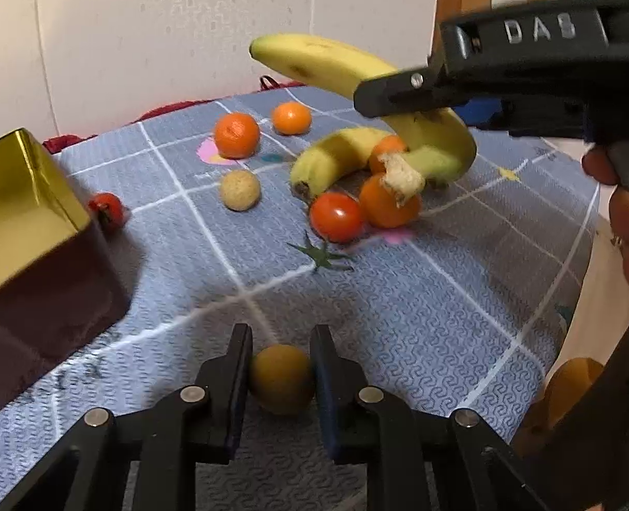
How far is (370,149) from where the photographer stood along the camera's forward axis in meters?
0.249

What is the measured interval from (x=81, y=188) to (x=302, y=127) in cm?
21.9

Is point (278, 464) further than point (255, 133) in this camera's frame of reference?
No

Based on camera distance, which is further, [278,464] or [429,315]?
[429,315]

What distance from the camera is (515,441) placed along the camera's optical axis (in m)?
0.103

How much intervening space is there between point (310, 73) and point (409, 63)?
0.610m

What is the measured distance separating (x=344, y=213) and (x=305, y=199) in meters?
0.047

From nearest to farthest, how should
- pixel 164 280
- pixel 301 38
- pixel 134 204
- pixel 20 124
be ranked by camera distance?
pixel 301 38
pixel 164 280
pixel 134 204
pixel 20 124

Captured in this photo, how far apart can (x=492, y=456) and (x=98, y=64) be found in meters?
0.464

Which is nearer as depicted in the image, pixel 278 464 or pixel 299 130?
pixel 278 464

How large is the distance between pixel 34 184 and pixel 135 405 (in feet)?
0.869

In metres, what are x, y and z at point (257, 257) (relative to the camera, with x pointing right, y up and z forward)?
(-0.032, -0.001, 0.175)

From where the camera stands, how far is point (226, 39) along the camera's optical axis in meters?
0.357

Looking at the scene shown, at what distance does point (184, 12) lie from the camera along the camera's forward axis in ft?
0.968

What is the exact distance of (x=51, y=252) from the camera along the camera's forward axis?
0.088 meters

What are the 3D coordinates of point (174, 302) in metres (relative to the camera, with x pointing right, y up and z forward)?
(-0.069, -0.024, 0.146)

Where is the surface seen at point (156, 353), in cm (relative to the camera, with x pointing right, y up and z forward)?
(-6.9, -4.4, 12.4)

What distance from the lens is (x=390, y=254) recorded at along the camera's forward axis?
188mm

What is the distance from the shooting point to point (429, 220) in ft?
0.719

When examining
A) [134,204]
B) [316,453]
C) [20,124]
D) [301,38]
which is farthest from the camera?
[20,124]

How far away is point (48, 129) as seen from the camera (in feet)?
0.885

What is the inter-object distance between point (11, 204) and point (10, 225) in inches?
1.65

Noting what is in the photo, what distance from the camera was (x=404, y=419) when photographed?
0.075 metres
